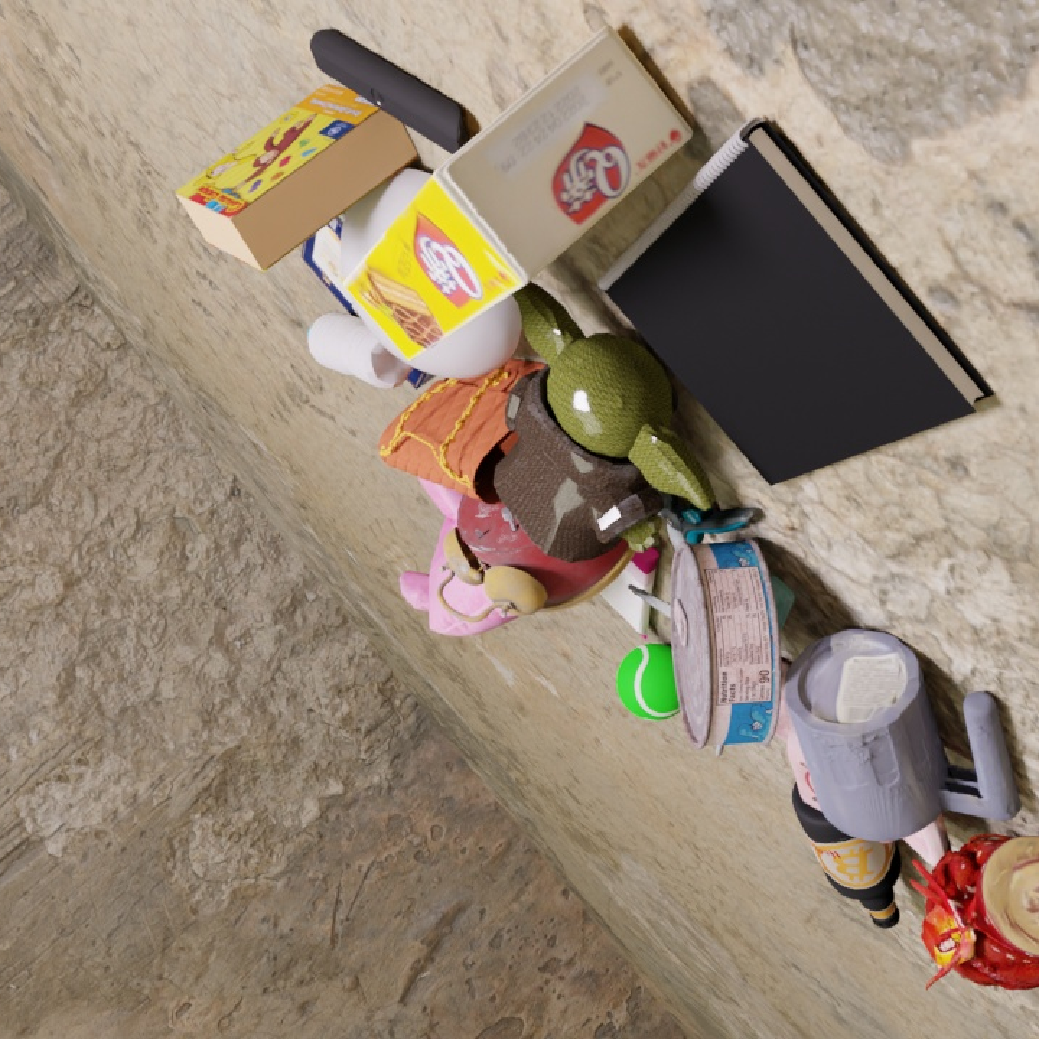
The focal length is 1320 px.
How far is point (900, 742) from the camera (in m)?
0.736
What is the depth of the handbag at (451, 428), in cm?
93.3
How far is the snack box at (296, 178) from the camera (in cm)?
84.2
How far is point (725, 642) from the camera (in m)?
0.808
